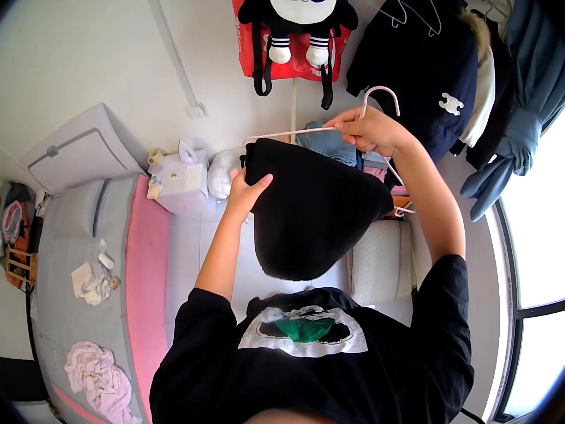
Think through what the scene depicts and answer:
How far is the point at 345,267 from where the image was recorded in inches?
56.55

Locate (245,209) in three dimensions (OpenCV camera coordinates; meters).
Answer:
(-0.070, -0.005, 0.409)

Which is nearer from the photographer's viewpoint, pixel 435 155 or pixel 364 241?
pixel 435 155

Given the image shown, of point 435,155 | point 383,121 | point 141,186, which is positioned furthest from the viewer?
point 141,186

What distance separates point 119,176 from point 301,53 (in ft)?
4.821

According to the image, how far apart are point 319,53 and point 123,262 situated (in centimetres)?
139.8

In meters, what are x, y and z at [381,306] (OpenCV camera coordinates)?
(0.677, 0.645, 1.263)

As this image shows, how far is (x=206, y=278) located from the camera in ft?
1.267

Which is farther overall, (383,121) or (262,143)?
(262,143)

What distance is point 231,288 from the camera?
1.386 feet

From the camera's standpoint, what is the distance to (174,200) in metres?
1.328

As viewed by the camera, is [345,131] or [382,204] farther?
[382,204]

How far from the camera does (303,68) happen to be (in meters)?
0.520

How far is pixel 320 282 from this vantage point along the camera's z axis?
1.447 metres

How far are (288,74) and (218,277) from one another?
0.554 meters

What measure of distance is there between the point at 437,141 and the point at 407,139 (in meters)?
0.337

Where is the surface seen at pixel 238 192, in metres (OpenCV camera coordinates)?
(-0.083, -0.038, 0.406)

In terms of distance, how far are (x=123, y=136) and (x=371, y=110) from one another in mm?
1408

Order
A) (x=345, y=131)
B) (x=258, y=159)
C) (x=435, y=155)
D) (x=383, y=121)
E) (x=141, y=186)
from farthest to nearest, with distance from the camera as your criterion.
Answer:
1. (x=141, y=186)
2. (x=435, y=155)
3. (x=258, y=159)
4. (x=345, y=131)
5. (x=383, y=121)

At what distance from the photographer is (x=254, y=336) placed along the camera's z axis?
0.825 feet

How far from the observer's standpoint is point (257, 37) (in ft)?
1.452

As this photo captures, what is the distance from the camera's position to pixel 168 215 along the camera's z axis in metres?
1.480

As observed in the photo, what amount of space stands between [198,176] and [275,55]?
0.990 m
